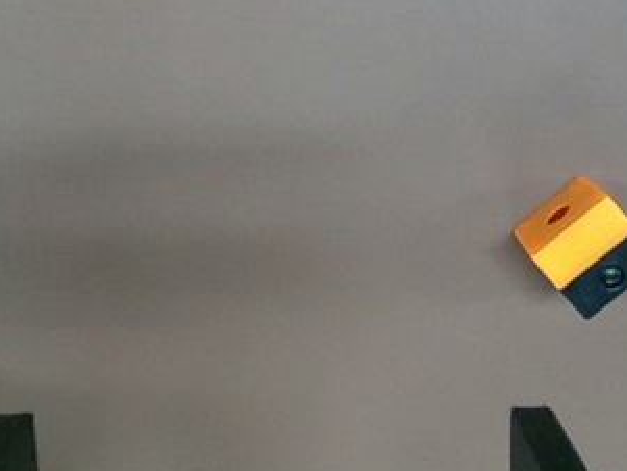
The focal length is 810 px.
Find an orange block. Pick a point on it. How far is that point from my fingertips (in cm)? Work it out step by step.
Where the fingertips would meet: at (274, 424), depth ≈ 16.4 cm
Orange block: at (580, 226), depth ≈ 58.1 cm
Forward = object depth − fingertip depth = 58.1 − 16.4 = 41.7 cm
Right of the fingertips ≈ 19.3 cm
Down from the fingertips ≈ 0.9 cm
Straight-line distance = √(forward² + right² + down²) = √(41.7² + 19.3² + 0.9²) = 46.0 cm
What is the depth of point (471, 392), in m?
0.684
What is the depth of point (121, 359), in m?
0.690
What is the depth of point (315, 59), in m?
0.645
